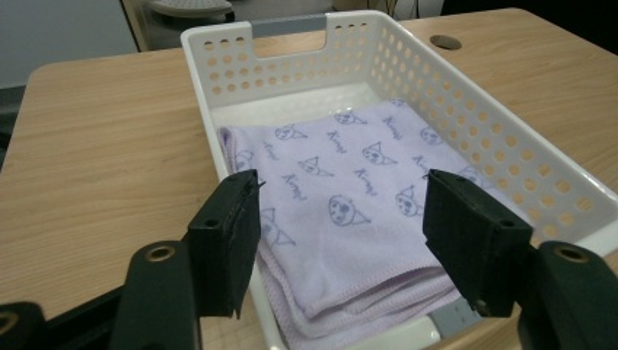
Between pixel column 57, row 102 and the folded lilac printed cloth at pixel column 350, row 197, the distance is 32.7 cm.
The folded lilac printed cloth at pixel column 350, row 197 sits 21.9 cm from the camera.
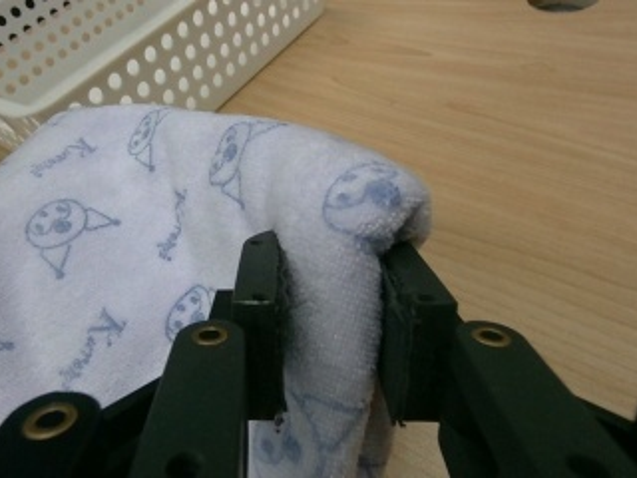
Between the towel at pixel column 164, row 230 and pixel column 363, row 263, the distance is 7.4 cm.
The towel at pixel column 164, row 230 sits 13.4 cm from the camera.
